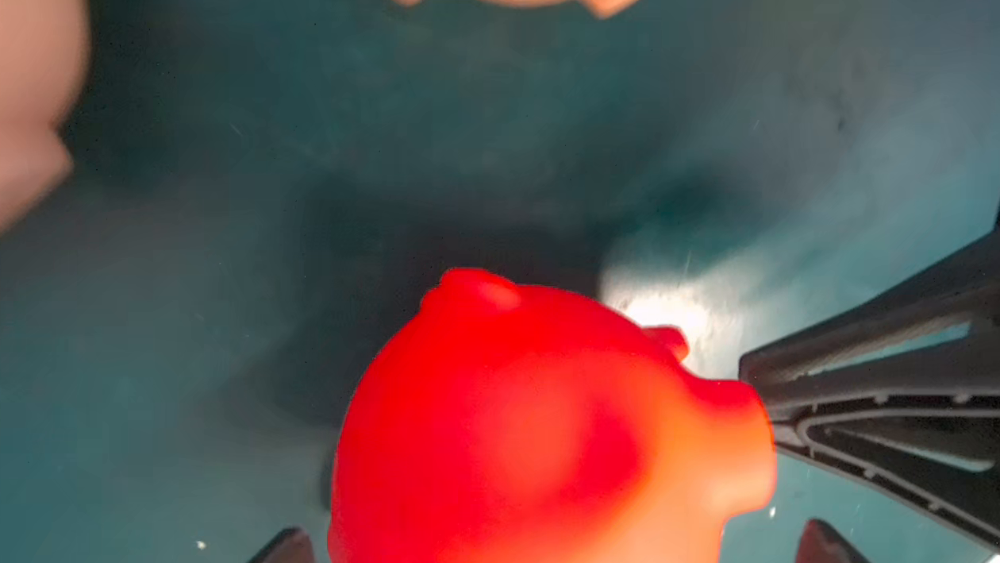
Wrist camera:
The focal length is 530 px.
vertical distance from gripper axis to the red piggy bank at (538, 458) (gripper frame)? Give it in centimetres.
up: 0.2
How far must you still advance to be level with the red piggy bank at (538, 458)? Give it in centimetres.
0.9
